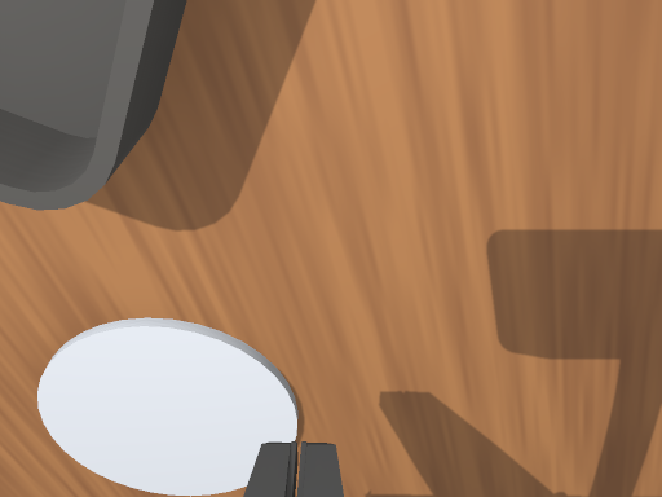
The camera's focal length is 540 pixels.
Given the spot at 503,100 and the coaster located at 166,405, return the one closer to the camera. When the spot at 503,100 and the coaster located at 166,405 are compared by distance to the camera, the closer is the spot at 503,100.
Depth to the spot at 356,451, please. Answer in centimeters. The z-distance from the camera to the spot at 356,451 is 21.3 cm.
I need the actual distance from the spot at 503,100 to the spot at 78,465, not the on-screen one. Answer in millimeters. The 3D distance between the spot at 503,100 and the spot at 78,465 comes to 209 mm.
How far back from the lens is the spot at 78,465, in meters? The spot at 78,465 appears at a camera distance of 0.219 m.
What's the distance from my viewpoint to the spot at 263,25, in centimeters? From the viewpoint of this photo, the spot at 263,25 is 12.6 cm away.
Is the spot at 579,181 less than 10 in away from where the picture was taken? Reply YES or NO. YES
